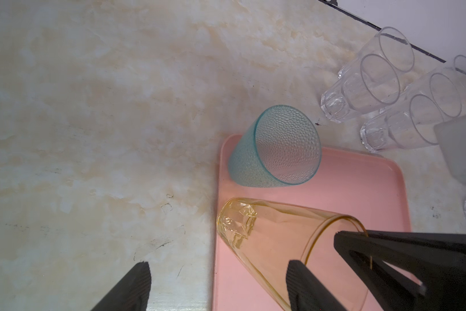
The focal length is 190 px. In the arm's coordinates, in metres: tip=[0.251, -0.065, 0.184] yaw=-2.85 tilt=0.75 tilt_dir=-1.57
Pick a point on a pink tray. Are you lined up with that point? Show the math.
Pink tray: pixel (356, 185)
Where the gripper would land if lowered straight down: (181, 238)
Offset right in the picture ~ 0.318 m
Offset up in the picture ~ 0.075 m
Picture right, in the arm's axes = (cos(yaw), sin(yaw)) = (cos(-2.85), sin(-2.85)) = (-0.958, -0.287)
Picture up, in the arm's axes = (-sin(yaw), cos(yaw)) = (0.287, -0.958)
Move = offset right * picture right + offset up * picture up = 0.318 * (-0.958, -0.287) + 0.075 * (0.287, -0.958) = (-0.283, -0.163) m
Goal = tip + move = (0.251, -0.065) + (-0.283, -0.163) = (-0.032, -0.228) m
Distance to move = sqrt((-0.283)**2 + (-0.163)**2) = 0.327 m
Lined up (within 0.02 m)? 0.327 >= 0.02, so no
